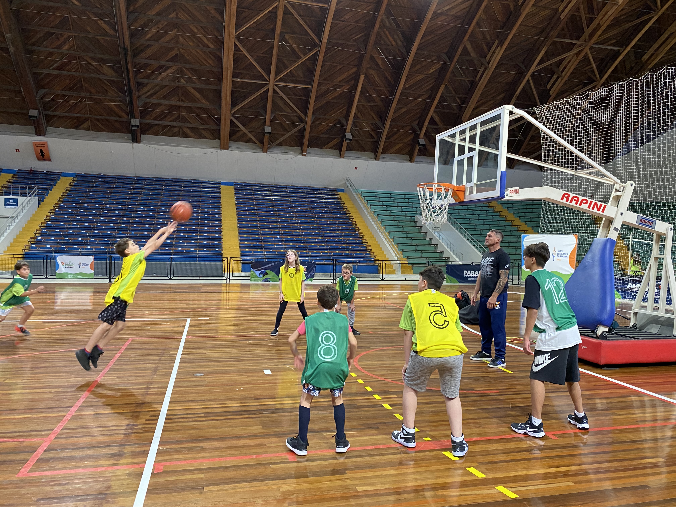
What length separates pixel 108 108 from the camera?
23.3m

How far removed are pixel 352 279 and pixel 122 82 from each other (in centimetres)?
1967

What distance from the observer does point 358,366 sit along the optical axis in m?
6.44

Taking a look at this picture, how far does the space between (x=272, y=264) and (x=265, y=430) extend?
15211mm

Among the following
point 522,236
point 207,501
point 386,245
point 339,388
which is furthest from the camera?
point 386,245

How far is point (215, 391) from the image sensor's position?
5.16 m

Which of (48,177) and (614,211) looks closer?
(614,211)

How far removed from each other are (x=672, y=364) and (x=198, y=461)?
23.7 ft

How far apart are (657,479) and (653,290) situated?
5.59m

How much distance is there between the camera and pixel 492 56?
70.8 feet

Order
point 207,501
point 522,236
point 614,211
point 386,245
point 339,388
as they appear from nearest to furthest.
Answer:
point 207,501 → point 339,388 → point 614,211 → point 522,236 → point 386,245

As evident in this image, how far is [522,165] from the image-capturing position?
97.1 ft

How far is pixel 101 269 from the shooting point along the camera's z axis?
18.1 metres

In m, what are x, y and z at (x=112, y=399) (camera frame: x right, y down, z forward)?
(-2.45, 1.59, 4.82)

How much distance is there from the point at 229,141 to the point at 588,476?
2573 centimetres

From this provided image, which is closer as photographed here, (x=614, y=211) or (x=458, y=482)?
(x=458, y=482)

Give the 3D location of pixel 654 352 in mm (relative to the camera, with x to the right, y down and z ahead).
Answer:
(4764, 1494, 6676)

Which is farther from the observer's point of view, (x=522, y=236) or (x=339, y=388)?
(x=522, y=236)

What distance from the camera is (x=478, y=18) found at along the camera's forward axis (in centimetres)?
1941

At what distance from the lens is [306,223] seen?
82.7ft

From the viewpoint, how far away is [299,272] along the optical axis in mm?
7777

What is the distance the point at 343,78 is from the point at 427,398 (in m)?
20.6

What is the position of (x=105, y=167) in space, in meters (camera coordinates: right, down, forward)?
(-13.47, -4.99, 25.66)
